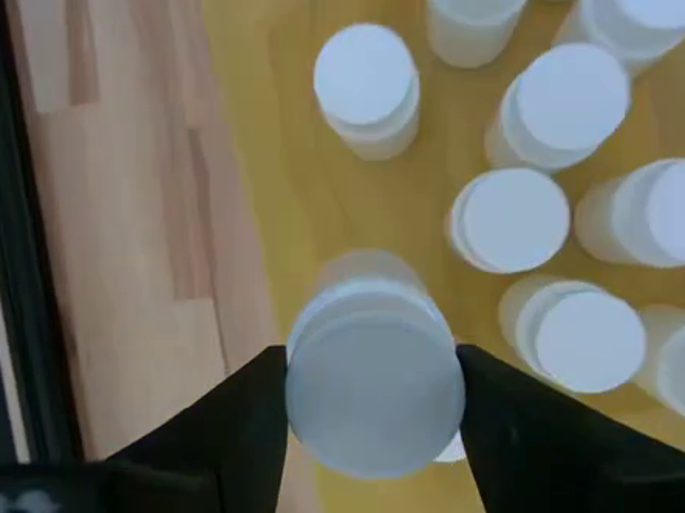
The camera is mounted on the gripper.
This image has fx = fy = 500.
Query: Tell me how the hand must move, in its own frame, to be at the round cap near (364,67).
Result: right: 0.1 cm, then up: 6.7 cm, then forward: 9.7 cm
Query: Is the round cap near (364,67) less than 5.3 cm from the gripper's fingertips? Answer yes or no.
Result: no
